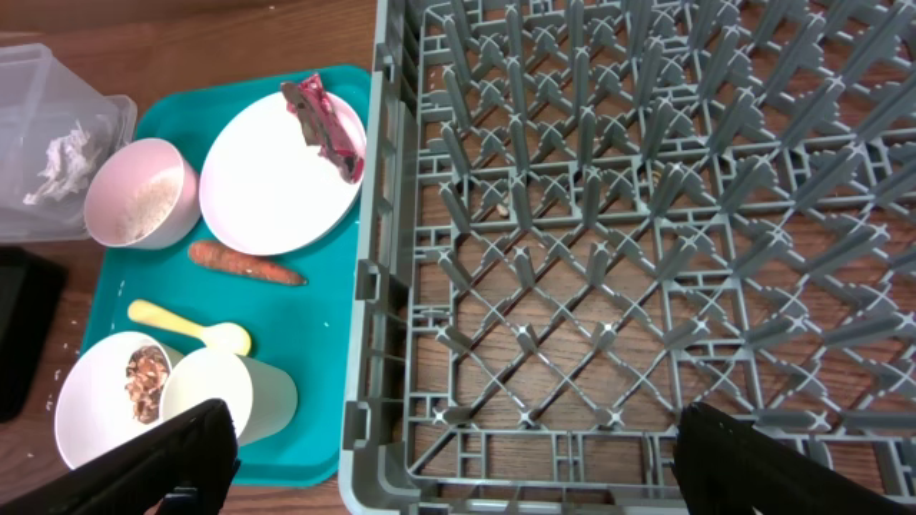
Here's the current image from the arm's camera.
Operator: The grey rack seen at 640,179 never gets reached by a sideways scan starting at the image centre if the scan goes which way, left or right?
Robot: left
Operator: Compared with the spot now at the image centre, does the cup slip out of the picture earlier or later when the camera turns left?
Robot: later
